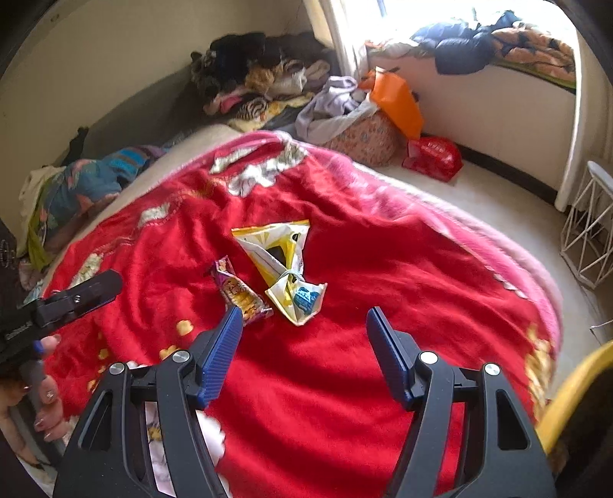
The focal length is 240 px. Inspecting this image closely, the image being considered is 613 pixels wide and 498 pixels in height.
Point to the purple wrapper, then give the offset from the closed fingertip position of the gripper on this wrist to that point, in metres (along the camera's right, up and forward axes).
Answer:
[241, 293], offset (-0.058, -0.001, 0.076)

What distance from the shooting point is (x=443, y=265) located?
17.6 centimetres

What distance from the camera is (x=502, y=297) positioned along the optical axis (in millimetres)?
137

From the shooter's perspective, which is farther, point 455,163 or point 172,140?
point 172,140

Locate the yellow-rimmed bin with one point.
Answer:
(566, 387)

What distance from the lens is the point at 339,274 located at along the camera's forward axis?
204 mm

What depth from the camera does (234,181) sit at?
15.44 inches

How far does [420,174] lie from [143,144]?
208.9cm

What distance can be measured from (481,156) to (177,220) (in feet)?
5.017

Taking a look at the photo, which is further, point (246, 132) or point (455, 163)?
point (246, 132)

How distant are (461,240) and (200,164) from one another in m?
0.626

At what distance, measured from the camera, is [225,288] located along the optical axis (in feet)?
0.687

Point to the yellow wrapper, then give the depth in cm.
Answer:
(281, 260), 20.7 cm

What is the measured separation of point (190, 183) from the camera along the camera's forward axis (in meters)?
0.491

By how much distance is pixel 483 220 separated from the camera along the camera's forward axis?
82.8 cm

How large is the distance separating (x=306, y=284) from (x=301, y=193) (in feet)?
0.426

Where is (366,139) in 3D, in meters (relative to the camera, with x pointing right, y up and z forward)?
(0.342, 0.623, 1.169)

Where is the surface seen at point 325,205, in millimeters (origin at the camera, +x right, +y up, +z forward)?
(21, 47, 236)

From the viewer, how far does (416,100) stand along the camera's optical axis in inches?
45.58
